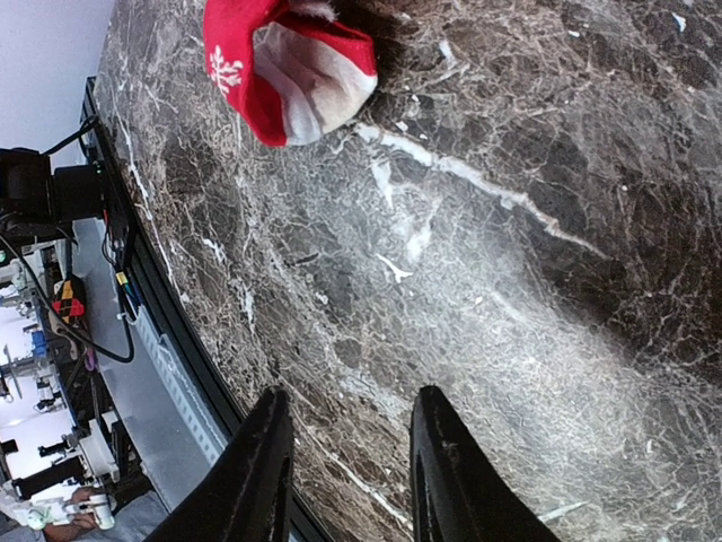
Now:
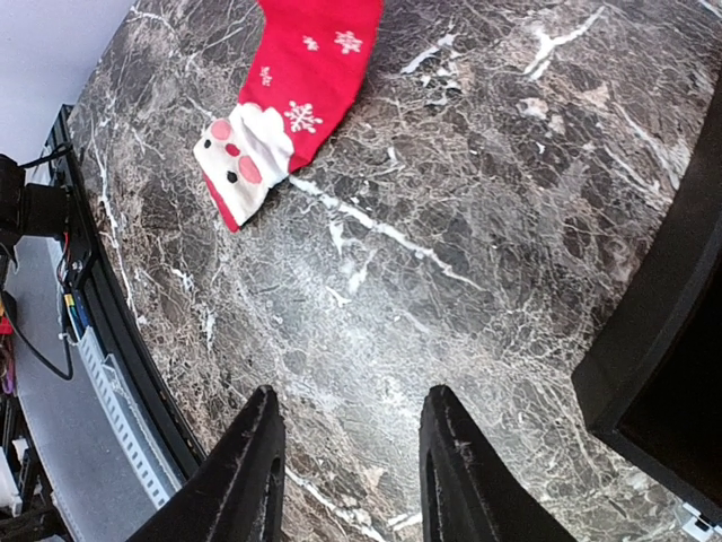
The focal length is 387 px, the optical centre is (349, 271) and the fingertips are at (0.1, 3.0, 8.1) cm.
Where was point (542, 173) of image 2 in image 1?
[688, 63]
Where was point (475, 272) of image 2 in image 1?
[596, 230]
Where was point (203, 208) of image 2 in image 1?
[222, 162]
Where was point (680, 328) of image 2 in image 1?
out of view
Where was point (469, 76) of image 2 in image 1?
out of view
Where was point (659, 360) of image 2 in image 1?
out of view
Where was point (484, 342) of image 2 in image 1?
[608, 340]
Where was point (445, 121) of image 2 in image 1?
out of view
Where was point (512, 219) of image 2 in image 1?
[650, 141]
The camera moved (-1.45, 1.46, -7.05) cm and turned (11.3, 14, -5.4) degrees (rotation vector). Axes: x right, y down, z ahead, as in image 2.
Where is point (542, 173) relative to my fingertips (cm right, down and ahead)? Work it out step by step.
Match in image 1: (688, 63)
Lens distortion: too large to triangulate
Estimated depth ≈ 17.2 cm
Right of the camera ≈ 9.6 cm
Down from the camera ≈ -4.9 cm
Offset = (right, down, depth) - fingertips = (9.6, -4.9, 17.2) - (0.1, 3.0, 8.1) = (9.5, -7.9, 9.1) cm
If I closed now, would that point be between the fingertips? no
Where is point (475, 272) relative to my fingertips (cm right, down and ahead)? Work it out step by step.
Match in image 1: (596, 230)
Lens distortion: large, but it has little effect on this depth
Corrected for the turn = (596, 230) rotated by (-11.3, -14, 5.4) degrees = (478, 324)
Disparity in y = 324 - 272 = 52 px
Pixels from centre = 324 - 271 = 53 px
Depth = (focal length * move down - pixels from centre * move ahead) / disparity = (387 * 1.46 - 53 * (-7.05)) / 52 = (565.02 - (-373.65)) / 52 = 938.67 / 52 = 18.1 cm
Right of the camera ≈ 6.1 cm
Down from the camera ≈ 0.0 cm
Offset = (right, down, depth) - fingertips = (6.1, 0.0, 18.1) - (0.1, 3.0, 8.1) = (6.0, -3.0, 10.0) cm
If I closed now, would that point be between the fingertips? no
